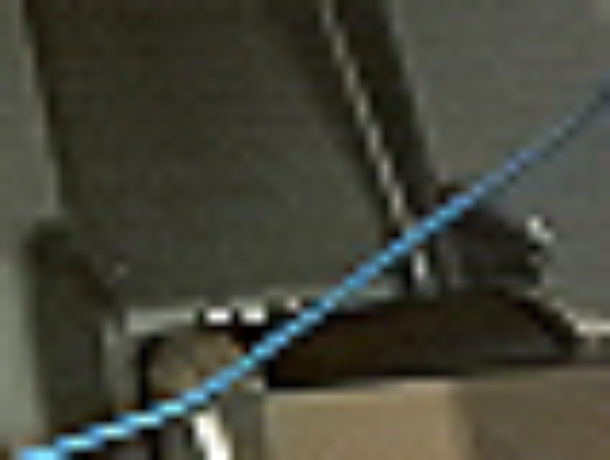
Q1. Depth-wise, the spot at pixel (293, 28) or the spot at pixel (97, 189): which comes first?
A1. the spot at pixel (97, 189)

Q2. Which of the spot at pixel (316, 373) and the spot at pixel (592, 235) is the camera farther from?
A2. the spot at pixel (592, 235)

Q3. Find the distance between the spot at pixel (51, 51) and the camera.
A3. 49 centimeters

